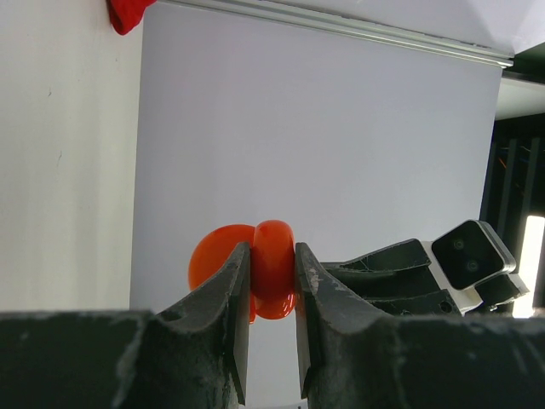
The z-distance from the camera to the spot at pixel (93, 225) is 41.7 centimetres.
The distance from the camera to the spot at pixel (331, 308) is 7.9 centimetres.
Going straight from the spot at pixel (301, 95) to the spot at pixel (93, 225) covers 54.5 centimetres.
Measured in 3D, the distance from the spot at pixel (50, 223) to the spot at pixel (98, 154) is 15.0 centimetres.
